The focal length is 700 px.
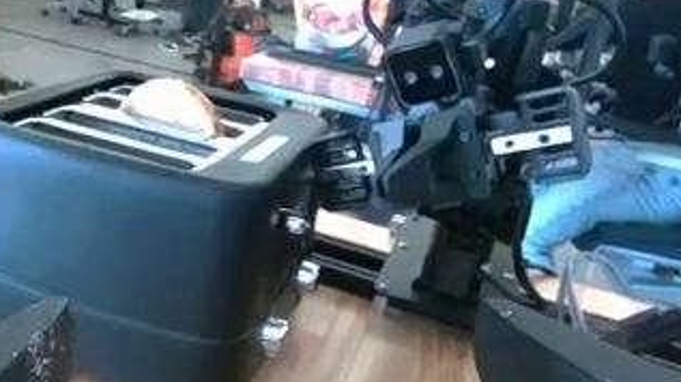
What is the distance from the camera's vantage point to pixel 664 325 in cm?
61.7

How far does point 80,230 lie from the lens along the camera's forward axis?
1.396ft

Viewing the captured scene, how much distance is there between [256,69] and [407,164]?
1.524 metres

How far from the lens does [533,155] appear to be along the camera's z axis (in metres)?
0.468

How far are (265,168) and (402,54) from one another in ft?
0.422

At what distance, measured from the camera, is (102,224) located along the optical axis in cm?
42.2

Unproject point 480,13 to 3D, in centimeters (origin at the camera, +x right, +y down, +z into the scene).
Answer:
(9.6, -12.6, 52.2)

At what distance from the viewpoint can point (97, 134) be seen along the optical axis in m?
0.463

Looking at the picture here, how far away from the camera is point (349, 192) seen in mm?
537

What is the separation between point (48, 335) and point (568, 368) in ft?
0.214

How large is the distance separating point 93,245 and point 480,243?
0.360 meters

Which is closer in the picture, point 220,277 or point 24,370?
point 24,370

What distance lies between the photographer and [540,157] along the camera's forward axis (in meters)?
0.465

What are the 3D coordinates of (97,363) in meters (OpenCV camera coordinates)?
(-0.165, 0.118, 0.451)

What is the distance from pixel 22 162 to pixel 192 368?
173 millimetres

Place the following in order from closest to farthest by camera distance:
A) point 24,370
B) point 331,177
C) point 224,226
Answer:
point 24,370 < point 224,226 < point 331,177

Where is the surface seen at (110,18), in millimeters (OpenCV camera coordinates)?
(-1551, -1167, 4528)

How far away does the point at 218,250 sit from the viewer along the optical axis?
1.372 ft

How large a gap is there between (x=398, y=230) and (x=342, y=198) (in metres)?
0.262

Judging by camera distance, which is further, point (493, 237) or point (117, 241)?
point (493, 237)

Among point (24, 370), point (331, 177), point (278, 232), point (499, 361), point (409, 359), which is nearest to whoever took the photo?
point (24, 370)

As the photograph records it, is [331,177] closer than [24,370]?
No

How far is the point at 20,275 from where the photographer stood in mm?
442
